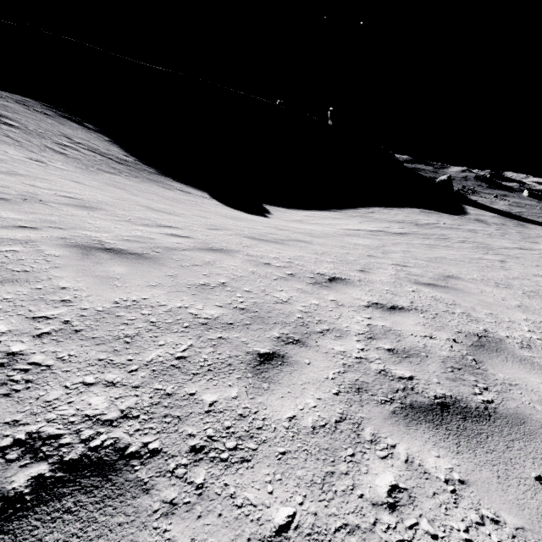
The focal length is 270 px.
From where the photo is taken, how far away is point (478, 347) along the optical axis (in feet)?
10.1

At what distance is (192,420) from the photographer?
60.0 inches

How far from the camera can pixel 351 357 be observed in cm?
244

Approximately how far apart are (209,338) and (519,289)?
7.90 metres

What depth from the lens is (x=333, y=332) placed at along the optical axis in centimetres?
285

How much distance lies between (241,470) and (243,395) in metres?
0.48

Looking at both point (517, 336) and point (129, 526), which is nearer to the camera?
point (129, 526)

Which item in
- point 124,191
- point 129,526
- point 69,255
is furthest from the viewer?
point 124,191

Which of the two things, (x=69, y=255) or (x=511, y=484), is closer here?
(x=511, y=484)

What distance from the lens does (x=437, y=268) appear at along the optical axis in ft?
26.3

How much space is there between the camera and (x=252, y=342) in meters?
2.37

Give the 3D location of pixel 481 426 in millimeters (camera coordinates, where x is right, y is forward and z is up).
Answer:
(1464, 1886, -1081)

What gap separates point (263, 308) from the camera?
304 cm

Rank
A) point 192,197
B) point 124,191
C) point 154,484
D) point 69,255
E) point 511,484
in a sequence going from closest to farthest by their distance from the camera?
point 154,484
point 511,484
point 69,255
point 124,191
point 192,197

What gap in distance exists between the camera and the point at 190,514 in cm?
111

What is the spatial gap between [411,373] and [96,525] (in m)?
2.31

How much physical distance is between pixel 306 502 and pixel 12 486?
121 cm

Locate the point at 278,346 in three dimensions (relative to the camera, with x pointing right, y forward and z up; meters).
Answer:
(0.06, 2.39, -0.67)

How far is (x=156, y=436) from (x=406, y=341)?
2562 mm

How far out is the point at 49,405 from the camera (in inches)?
56.2

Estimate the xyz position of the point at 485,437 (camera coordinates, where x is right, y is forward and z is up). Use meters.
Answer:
(1.42, 1.79, -1.10)

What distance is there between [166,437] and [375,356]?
6.19 ft
